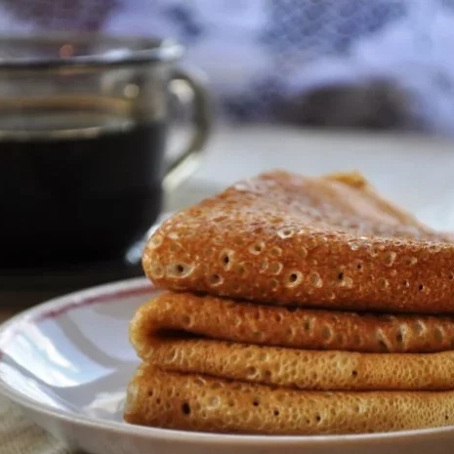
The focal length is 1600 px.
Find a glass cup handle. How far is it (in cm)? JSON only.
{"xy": [200, 123], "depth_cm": 67.8}
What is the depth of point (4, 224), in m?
0.56
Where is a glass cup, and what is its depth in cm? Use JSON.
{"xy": [41, 144], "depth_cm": 56.2}
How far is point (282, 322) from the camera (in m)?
0.40
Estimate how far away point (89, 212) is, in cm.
57.4
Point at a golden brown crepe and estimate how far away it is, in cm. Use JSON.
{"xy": [367, 348], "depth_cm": 40.1}
